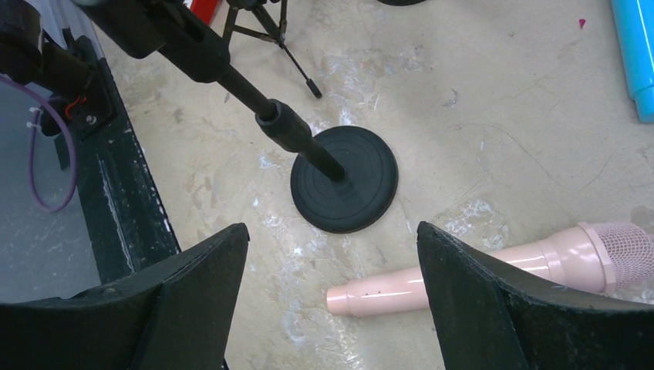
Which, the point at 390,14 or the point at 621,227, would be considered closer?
the point at 621,227

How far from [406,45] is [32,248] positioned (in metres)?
0.56

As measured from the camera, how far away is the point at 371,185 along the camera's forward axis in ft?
1.03

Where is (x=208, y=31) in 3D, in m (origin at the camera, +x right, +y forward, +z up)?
(-0.053, 0.142, 0.067)

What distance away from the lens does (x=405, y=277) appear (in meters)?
0.27

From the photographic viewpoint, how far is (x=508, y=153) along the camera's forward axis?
296 millimetres

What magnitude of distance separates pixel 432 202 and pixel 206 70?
22.6cm

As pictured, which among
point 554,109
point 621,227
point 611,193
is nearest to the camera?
point 621,227

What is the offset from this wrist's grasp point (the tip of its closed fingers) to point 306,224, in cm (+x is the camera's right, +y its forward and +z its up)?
(-2.5, 19.5, -1.0)

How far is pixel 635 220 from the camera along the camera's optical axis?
9.95 inches

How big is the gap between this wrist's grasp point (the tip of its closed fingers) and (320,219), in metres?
0.18

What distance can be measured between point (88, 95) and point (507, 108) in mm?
573

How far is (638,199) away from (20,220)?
2.416 ft

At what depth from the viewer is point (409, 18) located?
366 millimetres

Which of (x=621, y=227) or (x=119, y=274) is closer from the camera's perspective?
(x=621, y=227)

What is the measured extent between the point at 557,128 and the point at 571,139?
1.4cm

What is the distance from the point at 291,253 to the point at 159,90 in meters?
0.32

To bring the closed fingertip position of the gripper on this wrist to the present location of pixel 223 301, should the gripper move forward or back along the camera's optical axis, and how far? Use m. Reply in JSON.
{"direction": "back", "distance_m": 0.034}

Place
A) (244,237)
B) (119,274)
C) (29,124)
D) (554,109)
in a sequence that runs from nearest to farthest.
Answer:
(244,237), (554,109), (119,274), (29,124)

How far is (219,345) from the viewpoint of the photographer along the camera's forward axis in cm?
11.0

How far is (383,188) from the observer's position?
31.0cm

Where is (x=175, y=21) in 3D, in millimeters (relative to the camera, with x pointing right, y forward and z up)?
(-59, 125, 63)

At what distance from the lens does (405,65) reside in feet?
1.16

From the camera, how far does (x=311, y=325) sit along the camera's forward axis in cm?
31.4

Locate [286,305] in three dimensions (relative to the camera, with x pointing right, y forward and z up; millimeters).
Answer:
(-46, 328, -114)

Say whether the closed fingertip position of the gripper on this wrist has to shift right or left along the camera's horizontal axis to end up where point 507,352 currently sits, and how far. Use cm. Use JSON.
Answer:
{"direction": "right", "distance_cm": 4.3}

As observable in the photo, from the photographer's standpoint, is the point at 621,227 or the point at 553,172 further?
the point at 553,172
